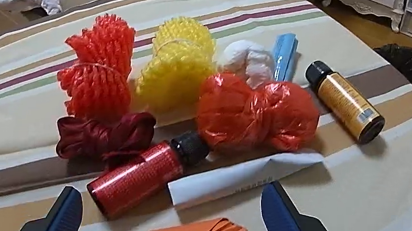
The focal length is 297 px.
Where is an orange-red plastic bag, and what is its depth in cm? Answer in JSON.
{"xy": [254, 114], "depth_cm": 16.2}
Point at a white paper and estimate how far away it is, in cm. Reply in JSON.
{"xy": [239, 176], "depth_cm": 15.4}
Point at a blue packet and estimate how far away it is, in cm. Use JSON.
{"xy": [284, 54], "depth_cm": 22.4}
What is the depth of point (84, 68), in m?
0.192
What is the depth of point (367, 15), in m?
1.537
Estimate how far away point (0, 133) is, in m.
0.223
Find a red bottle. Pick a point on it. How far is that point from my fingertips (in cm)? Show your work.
Where the fingertips would meet: at (170, 192), depth ≈ 13.1 cm
Red bottle: at (138, 181), depth ≈ 15.4 cm
Ahead = object depth - fingertip depth = 15.4 - 13.1 = 2.3 cm
Right of the fingertips ≈ -1.7 cm
Down from the fingertips ≈ 0.1 cm
Distance = sqrt(ahead^2 + right^2 + down^2) = sqrt(2.3^2 + (-1.7)^2 + 0.1^2) = 2.9 cm
